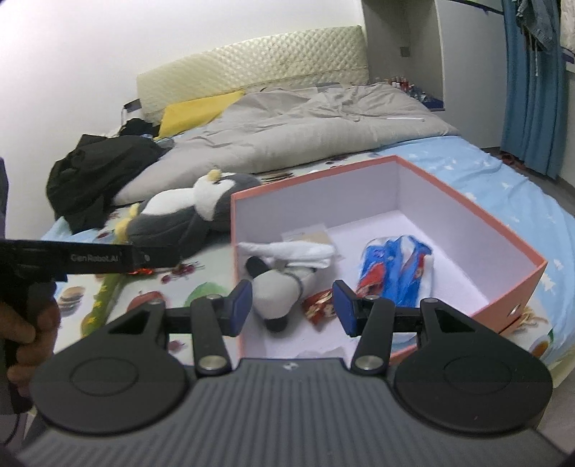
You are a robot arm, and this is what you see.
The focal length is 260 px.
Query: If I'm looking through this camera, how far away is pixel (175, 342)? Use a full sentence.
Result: The camera sees pixel (175, 342) at a depth of 13.0 inches.
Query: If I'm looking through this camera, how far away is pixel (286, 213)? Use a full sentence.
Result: The camera sees pixel (286, 213) at a depth of 18.4 inches.
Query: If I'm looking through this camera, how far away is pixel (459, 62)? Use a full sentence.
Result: The camera sees pixel (459, 62) at a depth of 54.0 inches.
